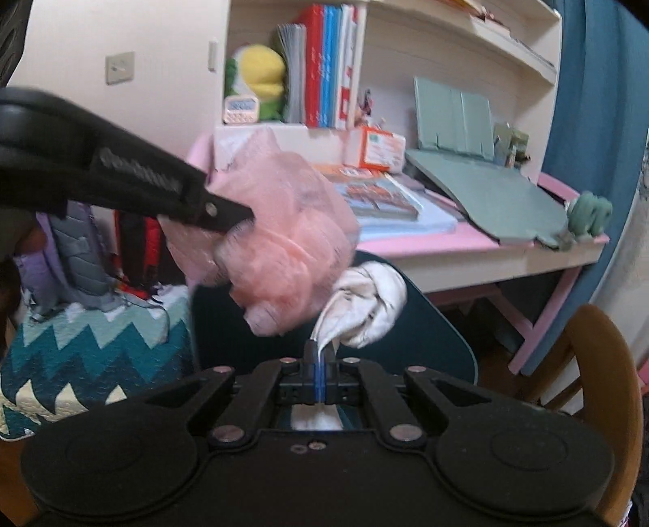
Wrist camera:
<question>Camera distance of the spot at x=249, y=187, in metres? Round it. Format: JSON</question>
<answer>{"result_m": 0.16}</answer>
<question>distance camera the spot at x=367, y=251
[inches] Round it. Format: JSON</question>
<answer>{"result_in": 14}</answer>
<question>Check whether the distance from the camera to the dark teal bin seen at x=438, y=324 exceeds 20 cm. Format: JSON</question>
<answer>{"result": true}</answer>
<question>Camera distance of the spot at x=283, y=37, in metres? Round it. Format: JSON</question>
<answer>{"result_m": 0.50}</answer>
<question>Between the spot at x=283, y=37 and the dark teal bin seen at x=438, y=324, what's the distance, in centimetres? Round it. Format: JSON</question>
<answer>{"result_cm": 63}</answer>
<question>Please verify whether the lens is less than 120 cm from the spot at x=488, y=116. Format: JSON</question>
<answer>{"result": true}</answer>
